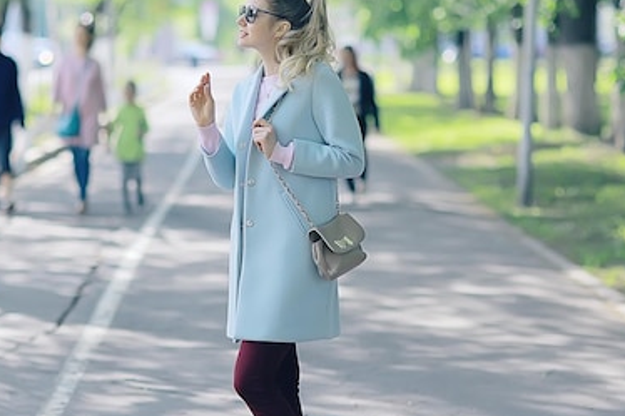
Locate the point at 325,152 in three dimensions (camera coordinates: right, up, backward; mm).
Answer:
(40, 175, -5763)

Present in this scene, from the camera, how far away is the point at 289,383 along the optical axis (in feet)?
19.7

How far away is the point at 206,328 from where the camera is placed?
1089 cm

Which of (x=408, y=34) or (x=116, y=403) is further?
(x=408, y=34)

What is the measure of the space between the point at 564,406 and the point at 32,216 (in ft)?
33.6

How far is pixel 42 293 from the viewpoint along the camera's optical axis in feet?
40.5

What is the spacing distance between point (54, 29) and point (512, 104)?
15029 millimetres

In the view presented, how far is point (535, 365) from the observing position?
9.74 metres

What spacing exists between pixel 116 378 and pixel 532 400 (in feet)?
6.87

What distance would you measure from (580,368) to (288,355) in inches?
158

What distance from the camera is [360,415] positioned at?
327 inches

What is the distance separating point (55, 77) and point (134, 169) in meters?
1.26

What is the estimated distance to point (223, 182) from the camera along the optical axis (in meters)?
6.01

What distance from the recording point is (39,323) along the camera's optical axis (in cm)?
1100

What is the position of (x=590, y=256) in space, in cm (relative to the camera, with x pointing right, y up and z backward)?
(221, -39, -1452)

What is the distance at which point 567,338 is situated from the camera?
10.6 metres

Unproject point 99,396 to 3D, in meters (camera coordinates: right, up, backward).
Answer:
(-1.03, -0.91, -8.69)

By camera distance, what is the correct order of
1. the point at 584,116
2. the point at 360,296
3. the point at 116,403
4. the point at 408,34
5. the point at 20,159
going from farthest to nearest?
the point at 408,34 → the point at 584,116 → the point at 20,159 → the point at 360,296 → the point at 116,403

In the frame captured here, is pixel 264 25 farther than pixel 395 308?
No

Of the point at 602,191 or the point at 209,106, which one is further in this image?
the point at 602,191

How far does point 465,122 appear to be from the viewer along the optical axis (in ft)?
130

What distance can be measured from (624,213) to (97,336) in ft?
29.5

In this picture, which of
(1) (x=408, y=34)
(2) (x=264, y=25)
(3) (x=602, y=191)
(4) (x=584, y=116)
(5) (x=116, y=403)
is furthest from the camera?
(1) (x=408, y=34)
